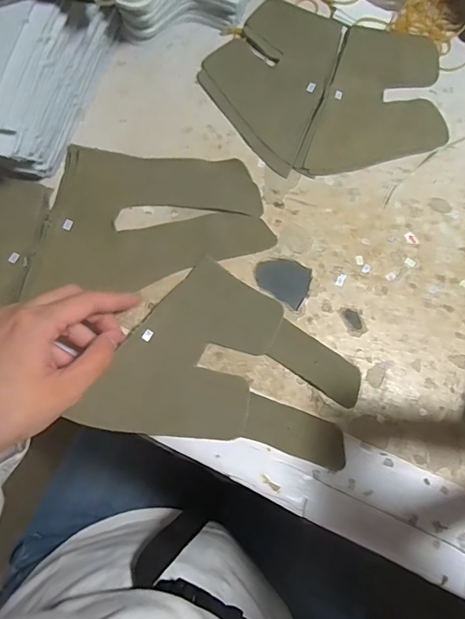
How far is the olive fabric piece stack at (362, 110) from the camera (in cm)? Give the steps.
Opposite edges: (304, 140), (448, 139)
Actual size ≈ 12.1 cm
Size in the image = √((448 - 304)² + (140 - 139)²) = 144 px
Focal length ≈ 460 px
Distance from the camera = focal length · actual size / size in the image = 460 · 12.1 / 144 = 38.7 cm
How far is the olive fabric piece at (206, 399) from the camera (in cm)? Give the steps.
Opposite edges: (65, 412), (343, 460)
Actual size ≈ 19.8 cm
Size in the image = √((343 - 65)² + (460 - 412)²) = 282 px
Distance from the camera = focal length · actual size / size in the image = 460 · 19.8 / 282 = 32.3 cm
